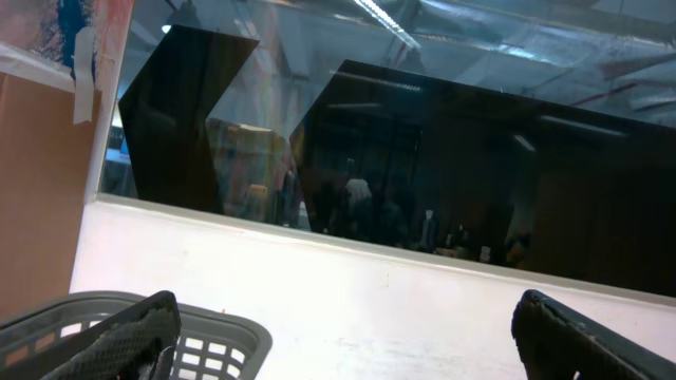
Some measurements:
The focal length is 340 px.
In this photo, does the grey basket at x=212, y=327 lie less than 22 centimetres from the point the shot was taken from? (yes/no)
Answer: no
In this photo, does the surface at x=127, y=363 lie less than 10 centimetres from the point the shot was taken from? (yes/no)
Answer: yes
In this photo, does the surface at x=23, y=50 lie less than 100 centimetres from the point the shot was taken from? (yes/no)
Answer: yes
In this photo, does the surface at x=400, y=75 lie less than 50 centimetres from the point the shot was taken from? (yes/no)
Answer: no
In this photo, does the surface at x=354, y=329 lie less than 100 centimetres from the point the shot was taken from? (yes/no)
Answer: yes
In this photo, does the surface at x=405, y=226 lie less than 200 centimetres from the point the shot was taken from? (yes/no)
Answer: yes
